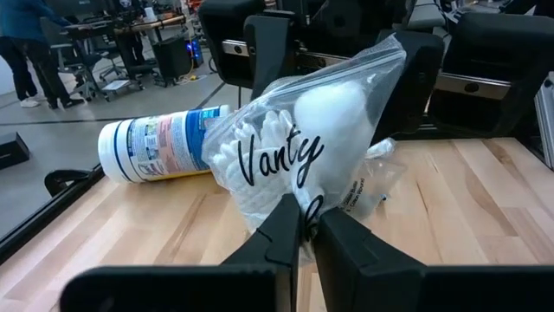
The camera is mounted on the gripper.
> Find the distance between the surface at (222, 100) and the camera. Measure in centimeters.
The surface at (222, 100) is at a depth of 324.2 centimeters.
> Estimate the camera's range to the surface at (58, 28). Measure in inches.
The surface at (58, 28) sits 126.1 inches from the camera.
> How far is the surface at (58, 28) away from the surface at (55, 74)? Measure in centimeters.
The surface at (58, 28) and the surface at (55, 74) are 53.0 centimeters apart.
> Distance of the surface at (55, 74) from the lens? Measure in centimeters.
The surface at (55, 74) appears at a camera distance of 335.7 centimeters.
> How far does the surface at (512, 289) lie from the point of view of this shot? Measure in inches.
The estimated depth of the surface at (512, 289) from the camera is 1.4 inches.
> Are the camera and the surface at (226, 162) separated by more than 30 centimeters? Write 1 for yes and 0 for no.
0
